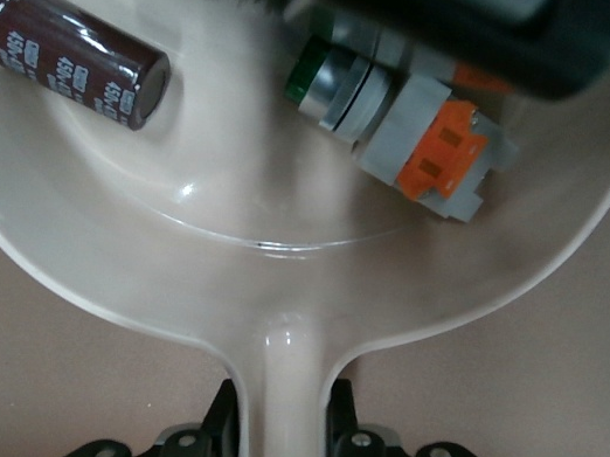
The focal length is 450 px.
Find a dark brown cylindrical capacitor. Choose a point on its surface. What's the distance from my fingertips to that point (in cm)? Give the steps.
Where the fingertips would meet: at (284, 422), depth ~ 16.4 cm
Dark brown cylindrical capacitor: at (37, 35), depth ~ 14.7 cm
Forward = object depth - fingertip depth = 14.7 - 16.4 = -1.7 cm
Right of the fingertips ~ -8.0 cm
Down from the fingertips ~ -13.3 cm
Straight-line distance = sqrt(forward**2 + right**2 + down**2) = sqrt((-1.7)**2 + (-8.0)**2 + (-13.3)**2) = 15.6 cm
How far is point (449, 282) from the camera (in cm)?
15.4
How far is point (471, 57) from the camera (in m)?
0.086
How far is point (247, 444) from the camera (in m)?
0.137
